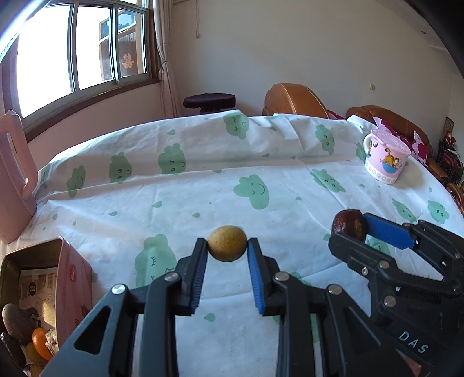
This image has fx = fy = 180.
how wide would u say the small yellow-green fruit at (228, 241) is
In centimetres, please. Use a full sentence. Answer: For the small yellow-green fruit at (228, 241), the width is 2.5 cm.
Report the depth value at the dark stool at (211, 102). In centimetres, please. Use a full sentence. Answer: Relative to the camera, the dark stool at (211, 102) sits at a depth of 166.3 cm.
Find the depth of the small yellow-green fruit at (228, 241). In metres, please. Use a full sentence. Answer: The small yellow-green fruit at (228, 241) has a depth from the camera of 0.110 m.
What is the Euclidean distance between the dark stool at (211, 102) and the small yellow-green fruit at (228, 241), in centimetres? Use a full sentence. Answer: The segment joining the dark stool at (211, 102) and the small yellow-green fruit at (228, 241) has a length of 186.9 cm.
